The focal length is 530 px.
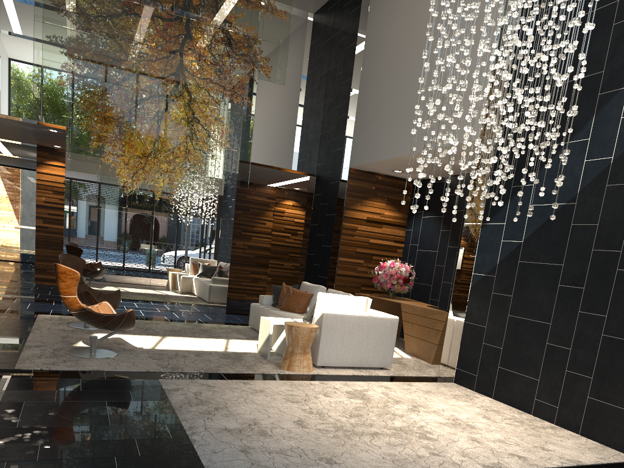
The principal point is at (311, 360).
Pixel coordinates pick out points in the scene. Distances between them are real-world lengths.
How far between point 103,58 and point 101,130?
3.19ft

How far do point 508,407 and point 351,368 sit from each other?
186 cm

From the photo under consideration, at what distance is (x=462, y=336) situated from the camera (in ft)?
20.2

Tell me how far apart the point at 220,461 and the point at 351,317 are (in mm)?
3325

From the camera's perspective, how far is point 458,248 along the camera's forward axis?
26.9 ft

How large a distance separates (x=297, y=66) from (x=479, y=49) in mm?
6353

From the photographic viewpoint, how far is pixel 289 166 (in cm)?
982

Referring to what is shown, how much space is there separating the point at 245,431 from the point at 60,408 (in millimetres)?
1357

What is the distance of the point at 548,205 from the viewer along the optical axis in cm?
508

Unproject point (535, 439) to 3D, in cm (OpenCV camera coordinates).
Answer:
(187, 66, 440)

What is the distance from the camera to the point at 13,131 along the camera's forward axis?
366 inches

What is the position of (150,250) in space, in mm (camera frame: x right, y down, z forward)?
(-2825, -1912, 9175)

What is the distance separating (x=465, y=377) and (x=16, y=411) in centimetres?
454

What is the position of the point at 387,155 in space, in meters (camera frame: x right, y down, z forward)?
(1.11, -3.03, 7.76)

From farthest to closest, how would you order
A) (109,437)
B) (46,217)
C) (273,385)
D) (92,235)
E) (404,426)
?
(46,217), (92,235), (273,385), (404,426), (109,437)

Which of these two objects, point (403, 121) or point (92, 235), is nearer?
point (403, 121)

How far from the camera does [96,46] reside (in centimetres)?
741

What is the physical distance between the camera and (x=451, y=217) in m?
8.37

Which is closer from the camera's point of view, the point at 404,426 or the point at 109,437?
the point at 109,437

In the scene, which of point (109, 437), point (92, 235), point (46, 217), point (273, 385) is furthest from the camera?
point (46, 217)

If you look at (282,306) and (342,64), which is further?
(342,64)

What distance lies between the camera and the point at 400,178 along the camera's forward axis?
364 inches

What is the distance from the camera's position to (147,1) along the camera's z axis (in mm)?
7528
